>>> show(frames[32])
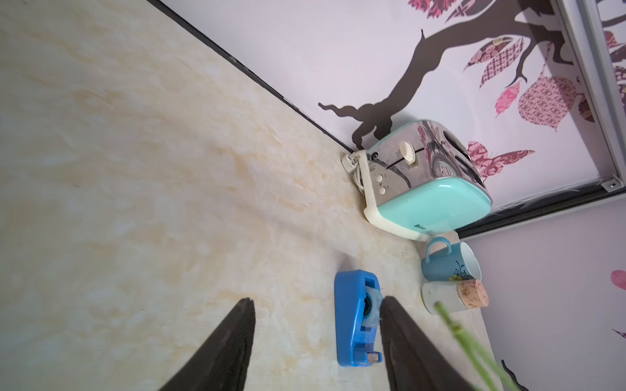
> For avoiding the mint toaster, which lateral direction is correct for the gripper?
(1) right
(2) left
(2) left
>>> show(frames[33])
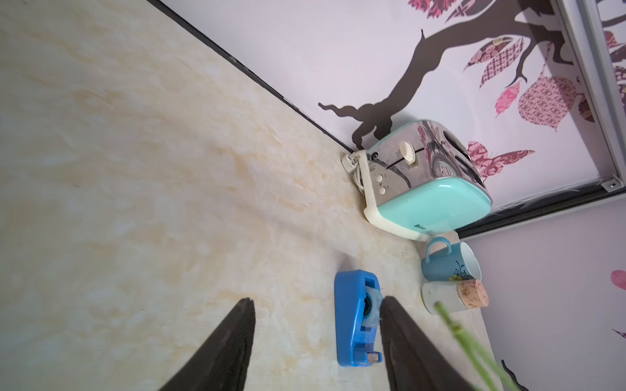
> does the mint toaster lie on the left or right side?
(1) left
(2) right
(2) right
